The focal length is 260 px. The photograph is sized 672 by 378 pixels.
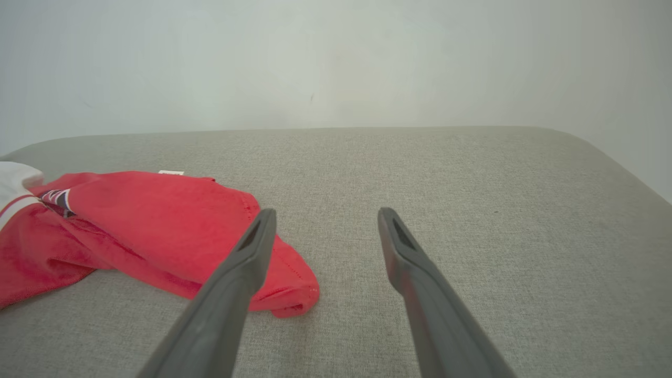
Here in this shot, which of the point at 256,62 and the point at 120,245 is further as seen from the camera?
the point at 256,62

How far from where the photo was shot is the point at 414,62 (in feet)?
1.565

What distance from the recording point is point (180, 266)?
167 millimetres

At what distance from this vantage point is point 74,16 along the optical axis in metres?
0.493

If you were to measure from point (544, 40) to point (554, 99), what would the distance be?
0.378 ft

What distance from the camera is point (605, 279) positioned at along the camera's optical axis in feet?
0.583

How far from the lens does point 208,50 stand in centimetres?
50.8

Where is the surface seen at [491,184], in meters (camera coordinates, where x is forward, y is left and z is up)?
(0.266, -0.163, 0.003)

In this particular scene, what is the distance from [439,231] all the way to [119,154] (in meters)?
0.432

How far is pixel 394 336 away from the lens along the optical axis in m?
0.159

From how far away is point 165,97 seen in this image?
576mm

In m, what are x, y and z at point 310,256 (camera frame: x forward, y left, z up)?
(0.205, 0.019, -0.055)

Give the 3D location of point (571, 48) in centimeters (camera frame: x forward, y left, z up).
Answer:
(42.8, -41.2, 24.1)

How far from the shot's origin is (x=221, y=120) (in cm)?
59.4

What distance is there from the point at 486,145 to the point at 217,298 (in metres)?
0.365

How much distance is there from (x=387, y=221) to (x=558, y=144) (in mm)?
385

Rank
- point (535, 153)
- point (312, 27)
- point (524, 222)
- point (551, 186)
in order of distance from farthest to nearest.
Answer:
point (312, 27) → point (535, 153) → point (551, 186) → point (524, 222)

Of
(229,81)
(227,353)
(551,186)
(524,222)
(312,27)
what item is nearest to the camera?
(227,353)

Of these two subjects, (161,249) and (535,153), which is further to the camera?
(535,153)

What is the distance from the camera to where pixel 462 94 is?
0.500 meters

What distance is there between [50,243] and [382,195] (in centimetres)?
27.9

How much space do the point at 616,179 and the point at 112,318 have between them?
0.491 metres

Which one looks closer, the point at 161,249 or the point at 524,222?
the point at 161,249
